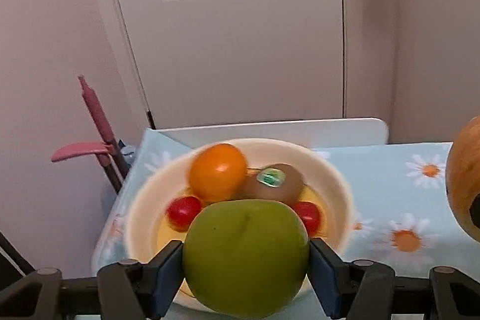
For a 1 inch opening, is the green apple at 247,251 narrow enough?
no
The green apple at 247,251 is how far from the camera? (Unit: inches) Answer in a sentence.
The distance between the lens and the green apple at 247,251 is 4.9 inches.
